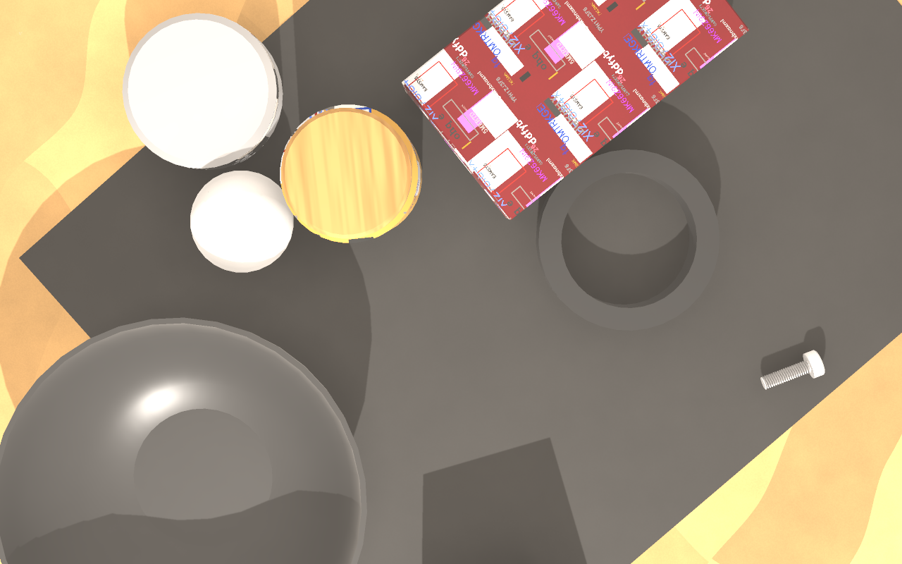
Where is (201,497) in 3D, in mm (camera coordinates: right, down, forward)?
(-145, 125, 778)

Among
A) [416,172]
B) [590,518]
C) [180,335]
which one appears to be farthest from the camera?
[590,518]

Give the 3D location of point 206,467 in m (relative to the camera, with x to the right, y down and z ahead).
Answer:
(-0.142, 0.108, 0.777)

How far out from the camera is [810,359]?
76.4 cm

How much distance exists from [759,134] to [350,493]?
1.014ft

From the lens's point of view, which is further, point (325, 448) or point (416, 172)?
point (325, 448)

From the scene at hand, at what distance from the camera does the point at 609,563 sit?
785 mm

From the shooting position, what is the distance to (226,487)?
0.778 m

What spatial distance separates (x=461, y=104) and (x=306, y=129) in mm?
99

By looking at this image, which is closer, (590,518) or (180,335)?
(180,335)

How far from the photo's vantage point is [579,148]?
708 millimetres

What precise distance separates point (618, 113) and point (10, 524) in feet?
1.292

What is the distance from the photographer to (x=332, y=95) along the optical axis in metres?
0.767

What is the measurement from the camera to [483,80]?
706 mm

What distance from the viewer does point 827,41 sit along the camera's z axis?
2.512 ft

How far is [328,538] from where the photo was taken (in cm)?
75.3

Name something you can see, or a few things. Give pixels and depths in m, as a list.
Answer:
- ball [241,221]: 0.715 m
- bowl [180,455]: 0.777 m

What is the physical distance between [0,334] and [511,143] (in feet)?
1.046
